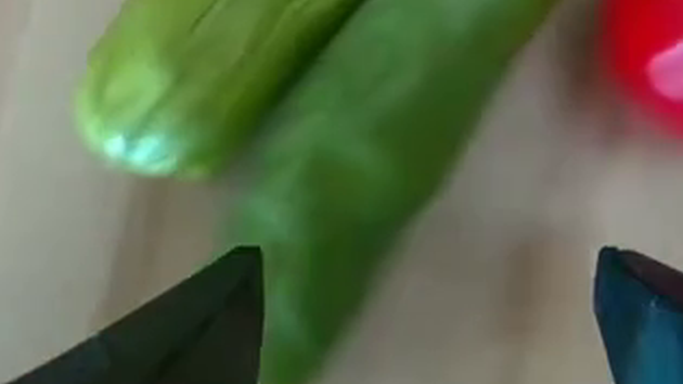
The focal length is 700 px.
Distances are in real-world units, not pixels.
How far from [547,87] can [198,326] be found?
0.14m

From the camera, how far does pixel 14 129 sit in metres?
0.21

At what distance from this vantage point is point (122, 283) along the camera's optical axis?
20.4cm

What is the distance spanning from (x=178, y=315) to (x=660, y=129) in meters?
0.16

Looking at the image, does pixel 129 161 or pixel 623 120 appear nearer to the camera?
pixel 129 161

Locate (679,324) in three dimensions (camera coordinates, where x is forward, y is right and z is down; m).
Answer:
(0.080, 0.039, 0.015)

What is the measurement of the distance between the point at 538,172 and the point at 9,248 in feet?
0.50

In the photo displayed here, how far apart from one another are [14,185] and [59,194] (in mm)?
14

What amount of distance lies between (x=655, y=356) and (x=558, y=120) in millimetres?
117

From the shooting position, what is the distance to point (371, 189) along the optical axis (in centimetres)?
15.8

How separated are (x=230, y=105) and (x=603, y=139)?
10.4 centimetres

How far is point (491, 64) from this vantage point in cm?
16.0

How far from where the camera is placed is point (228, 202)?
0.20 metres

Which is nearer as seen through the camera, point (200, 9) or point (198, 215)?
point (200, 9)

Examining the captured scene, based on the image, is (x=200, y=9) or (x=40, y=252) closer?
(x=200, y=9)

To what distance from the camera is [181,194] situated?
0.20 metres

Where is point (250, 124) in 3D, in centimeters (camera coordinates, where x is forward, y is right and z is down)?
(17.0, -2.2, -1.6)

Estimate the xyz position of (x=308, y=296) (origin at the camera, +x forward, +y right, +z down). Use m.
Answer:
(0.162, -0.007, 0.024)

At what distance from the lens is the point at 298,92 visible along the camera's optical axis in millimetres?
164

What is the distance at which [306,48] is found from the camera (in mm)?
164

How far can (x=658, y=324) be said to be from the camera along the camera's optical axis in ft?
0.28
